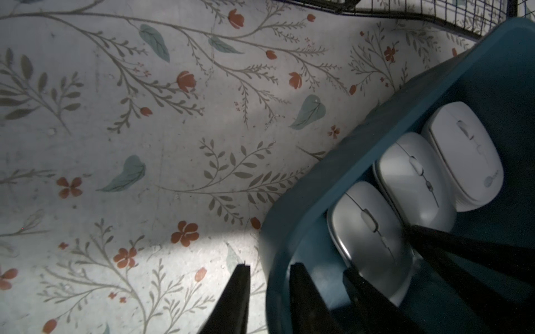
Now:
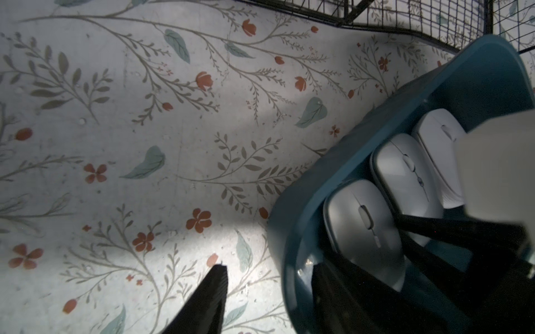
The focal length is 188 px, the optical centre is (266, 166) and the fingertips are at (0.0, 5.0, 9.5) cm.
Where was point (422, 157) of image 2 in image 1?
[433, 158]
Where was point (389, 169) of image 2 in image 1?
[393, 173]
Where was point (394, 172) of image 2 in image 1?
[400, 176]
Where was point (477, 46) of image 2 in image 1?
[503, 31]
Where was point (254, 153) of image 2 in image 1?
[244, 159]
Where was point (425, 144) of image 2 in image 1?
[438, 142]
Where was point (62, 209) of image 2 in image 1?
[36, 226]
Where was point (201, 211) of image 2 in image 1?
[187, 223]
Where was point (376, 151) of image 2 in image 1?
[380, 154]
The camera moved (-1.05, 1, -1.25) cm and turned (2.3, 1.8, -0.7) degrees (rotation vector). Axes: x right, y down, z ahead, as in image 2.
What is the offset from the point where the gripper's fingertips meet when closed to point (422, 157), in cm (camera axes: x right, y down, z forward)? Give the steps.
Same point in image 1: (433, 158)
Lens distortion: small
With the camera's turn undone = (433, 158) rotated by (-2.3, -1.8, 0.7) degrees = (423, 168)
Disparity in y = 168 - 157 = 11 px
Pixels from centre = 168 - 166 = 2 px
Depth = (focal length * move down - pixels from centre * move ahead) / disparity = (188 * 1 - 2 * (-1.25)) / 11 = (188 - (-2.5)) / 11 = 190.5 / 11 = 17.3 cm
Right of the camera = (x - centre x) * depth / focal length = (422 - 266) * 17.3 / 188 = 14.4 cm
Down from the camera = (y - centre y) * depth / focal length = (157 - 166) * 17.3 / 188 = -0.8 cm
Offset = (right, down, depth) - fingertips = (14.4, -0.8, 17.3) - (0.0, 5.0, 9.5) = (14.4, -5.8, 7.8) cm
Between the fingers? no
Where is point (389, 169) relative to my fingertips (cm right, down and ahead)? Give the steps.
Same point in image 1: (393, 173)
Lens distortion: small
With the camera's turn undone = (393, 173) rotated by (-2.3, -1.8, 0.7) degrees = (385, 182)
Disparity in y = 182 - 169 = 13 px
Pixels from centre = 182 - 166 = 16 px
Depth = (focal length * move down - pixels from centre * move ahead) / disparity = (188 * 1 - 16 * (-1.25)) / 13 = (188 - (-20)) / 13 = 208 / 13 = 16.0 cm
Right of the camera = (x - centre x) * depth / focal length = (389 - 266) * 16.0 / 188 = 10.5 cm
Down from the camera = (y - centre y) * depth / focal length = (169 - 166) * 16.0 / 188 = 0.3 cm
Offset = (right, down, depth) - fingertips = (10.5, 0.3, 16.0) - (0.0, 5.0, 9.5) = (10.5, -4.7, 6.5) cm
Between the fingers? no
